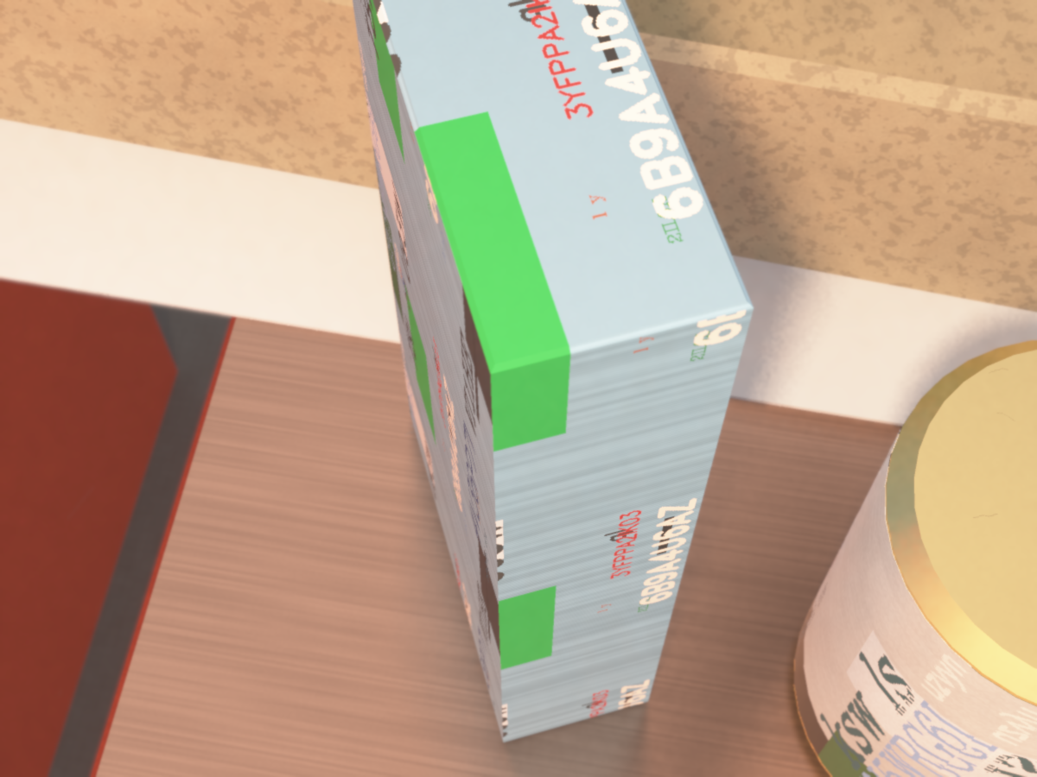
### Pixel [148, 592] vs the box at pixel [551, 331]: how much deeper into the scene is the first? Round it.
18 centimeters

### Which is at a greater distance from the camera, pixel [952, 599] or pixel [521, 99]?
pixel [952, 599]

### For the log: distance between pixel [878, 227] and the box at pixel [551, 331]? Round it.
22 centimeters

### Please determine how far apart pixel [952, 599] and pixel [1029, 228] are. Round it.
15 centimeters

